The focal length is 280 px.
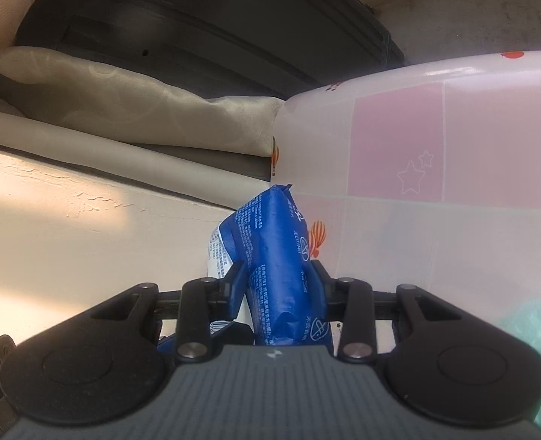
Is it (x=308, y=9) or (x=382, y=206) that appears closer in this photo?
(x=382, y=206)

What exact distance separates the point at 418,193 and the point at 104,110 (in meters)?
0.32

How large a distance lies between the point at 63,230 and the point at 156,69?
0.24 m

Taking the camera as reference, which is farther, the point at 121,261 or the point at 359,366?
the point at 121,261

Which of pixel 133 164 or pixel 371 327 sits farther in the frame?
pixel 133 164

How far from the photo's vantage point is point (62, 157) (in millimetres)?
230

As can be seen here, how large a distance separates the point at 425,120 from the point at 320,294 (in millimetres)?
206

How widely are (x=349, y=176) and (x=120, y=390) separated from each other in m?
0.28

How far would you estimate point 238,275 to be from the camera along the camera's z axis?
11.1 centimetres

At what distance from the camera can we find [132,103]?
0.25 metres

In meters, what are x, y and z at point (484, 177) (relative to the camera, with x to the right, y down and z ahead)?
(0.165, -0.030, 0.169)

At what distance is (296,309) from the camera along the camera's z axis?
0.360 ft

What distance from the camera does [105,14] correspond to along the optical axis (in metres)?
0.24

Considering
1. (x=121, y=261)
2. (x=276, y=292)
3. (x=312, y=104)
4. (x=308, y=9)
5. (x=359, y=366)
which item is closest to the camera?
(x=359, y=366)

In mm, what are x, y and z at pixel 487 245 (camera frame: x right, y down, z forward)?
(162, 22, 164)

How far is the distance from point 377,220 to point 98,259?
0.29m

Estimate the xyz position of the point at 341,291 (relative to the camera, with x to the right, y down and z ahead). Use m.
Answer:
(0.025, 0.026, 0.095)

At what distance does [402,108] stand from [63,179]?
1.151 ft

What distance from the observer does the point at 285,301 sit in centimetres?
11.0

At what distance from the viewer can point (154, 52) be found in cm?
30.4

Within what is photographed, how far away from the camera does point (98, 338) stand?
0.188ft

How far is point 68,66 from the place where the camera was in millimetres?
199

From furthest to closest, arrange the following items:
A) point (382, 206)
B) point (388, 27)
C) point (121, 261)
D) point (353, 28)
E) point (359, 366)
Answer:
point (388, 27), point (353, 28), point (121, 261), point (382, 206), point (359, 366)
